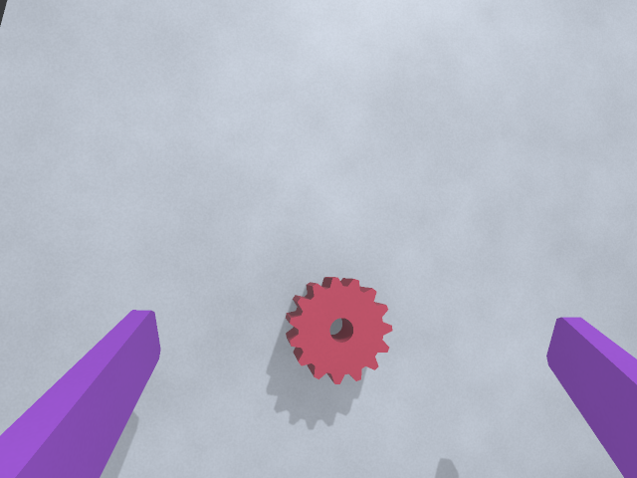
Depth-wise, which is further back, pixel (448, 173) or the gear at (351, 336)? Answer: Pixel (448, 173).
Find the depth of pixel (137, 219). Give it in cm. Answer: 14.1 cm.
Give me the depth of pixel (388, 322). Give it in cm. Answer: 15.2 cm.
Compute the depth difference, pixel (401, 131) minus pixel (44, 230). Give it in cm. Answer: 2.3 cm.
